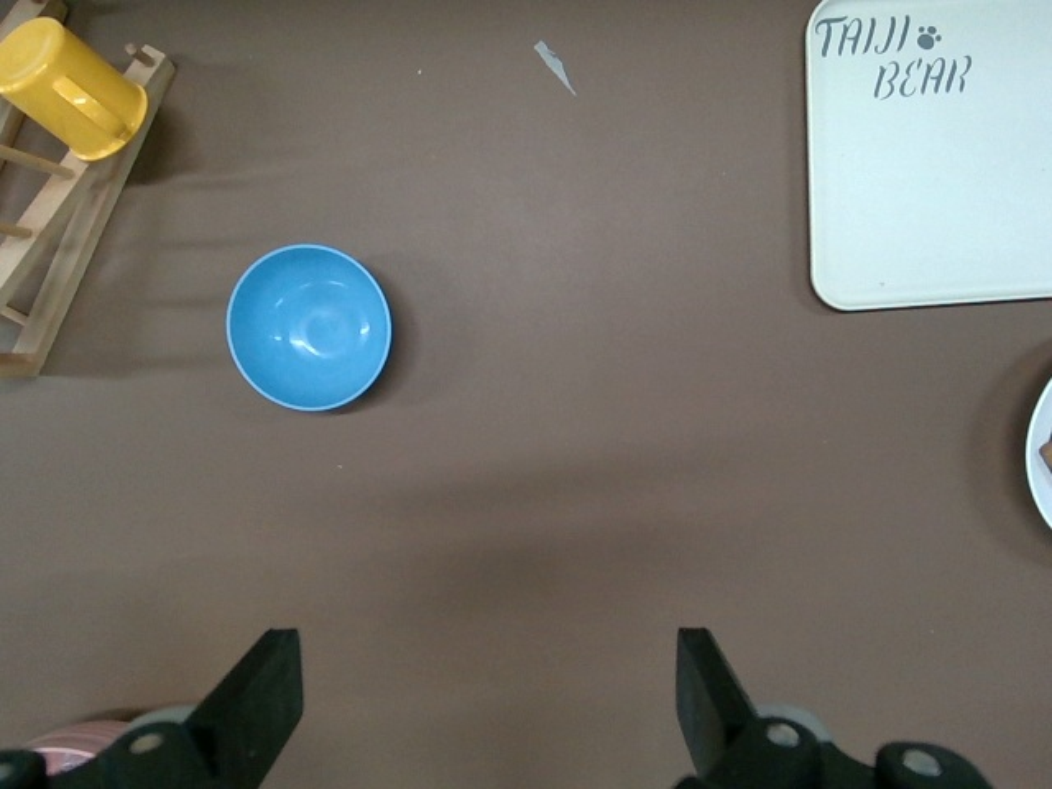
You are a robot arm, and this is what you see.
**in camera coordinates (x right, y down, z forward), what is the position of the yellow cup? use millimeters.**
(-335, -226, 446)

